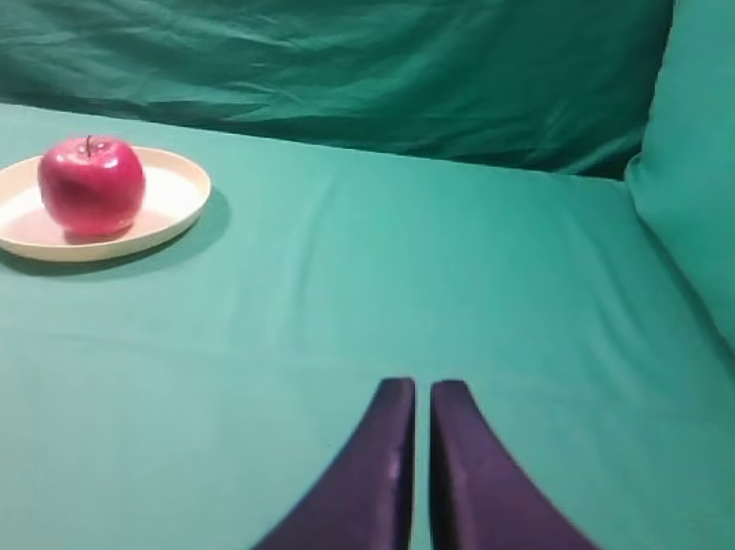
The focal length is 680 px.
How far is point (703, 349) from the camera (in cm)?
49.9
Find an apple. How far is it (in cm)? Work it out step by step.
Position in the image: (93, 179)
Edges: (84, 136), (100, 234)
Apparent size = √((100 − 84)² + (234 − 136)²) = 99 px
Physical size ≈ 8.0 cm
Depth = focal length × physical size ÷ apparent size = 680 × 8.0 ÷ 99 = 54.9 cm
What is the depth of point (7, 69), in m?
0.80
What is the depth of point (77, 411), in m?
0.40
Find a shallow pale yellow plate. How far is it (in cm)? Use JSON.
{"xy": [13, 219], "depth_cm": 56.7}
